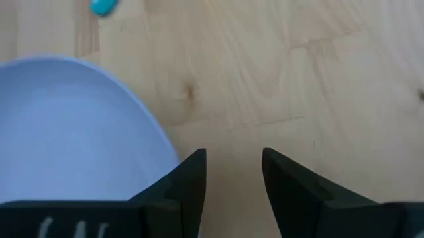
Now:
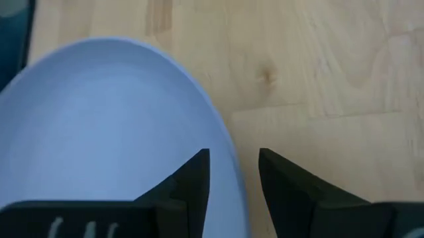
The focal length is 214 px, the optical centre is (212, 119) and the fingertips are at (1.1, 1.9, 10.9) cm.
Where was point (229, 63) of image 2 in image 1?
[155, 80]
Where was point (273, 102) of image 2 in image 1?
[197, 116]
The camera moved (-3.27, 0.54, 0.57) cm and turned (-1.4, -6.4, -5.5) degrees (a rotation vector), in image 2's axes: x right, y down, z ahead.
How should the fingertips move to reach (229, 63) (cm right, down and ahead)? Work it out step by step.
In image 1: (155, 80)
Lens distortion: small
Without the rotation = (155, 80) rotated by (1.4, 6.4, 5.5) degrees = (184, 71)
Shift in x = 184 − 229 = -45 px
Pixels from centre = 184 − 212 = -28 px
Depth = (focal length × move right − pixels from centre × move ahead) / shift = (214 × (-3.27) − (-28) × 0.57) / (-45) = (-699.78 − (-15.96)) / (-45) = -683.82 / (-45) = 15.2 cm
Right of the camera = (x − centre x) × depth / focal length = (229 − 212) × 15.2 / 214 = 1.2 cm
Down from the camera = (y − centre y) × depth / focal length = (63 − 119) × 15.2 / 214 = -4.0 cm
From the fingertips = (right, down, depth) − fingertips = (1.2, -4.0, 15.2) − (1.1, 1.9, 10.9) = (0.1, -5.9, 4.3) cm
Would closing now pinch that exact spot? no
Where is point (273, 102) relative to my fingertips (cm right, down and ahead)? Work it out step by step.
In image 1: (197, 116)
Lens distortion: small
Without the rotation = (197, 116) rotated by (1.4, 6.4, 5.5) degrees = (222, 111)
Shift in x = 222 − 273 = -51 px
Pixels from centre = 222 − 212 = 10 px
Depth = (focal length × move right − pixels from centre × move ahead) / shift = (214 × (-3.27) − 10 × 0.57) / (-51) = (-699.78 − 5.7) / (-51) = -705.48 / (-51) = 13.8 cm
Right of the camera = (x − centre x) × depth / focal length = (273 − 212) × 13.8 / 214 = 3.9 cm
Down from the camera = (y − centre y) × depth / focal length = (102 − 119) × 13.8 / 214 = -1.1 cm
From the fingertips = (right, down, depth) − fingertips = (3.9, -1.1, 13.8) − (1.1, 1.9, 10.9) = (2.8, -3.0, 2.9) cm
Would closing now pinch that exact spot? no
